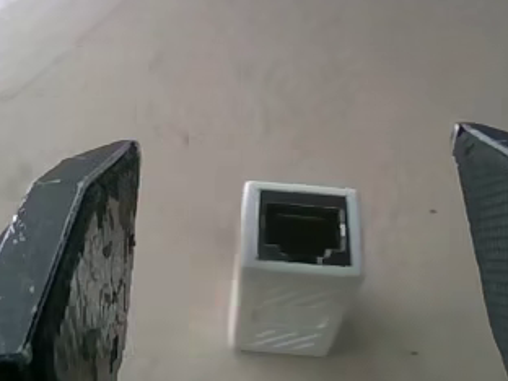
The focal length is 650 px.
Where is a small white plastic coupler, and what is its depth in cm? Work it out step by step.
Position in the image: (297, 266)
Edges: (236, 264), (361, 277)
Span in pixels = sqrt((361 - 236)**2 + (277 - 264)**2) = 126 px
Actual span ~ 2.0 cm
Depth = focal length * actual span / span in pixels = 650 * 2.0 / 126 = 10.3 cm
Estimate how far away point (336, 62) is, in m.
0.180
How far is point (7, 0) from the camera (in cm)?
19.3
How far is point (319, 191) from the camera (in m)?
0.113
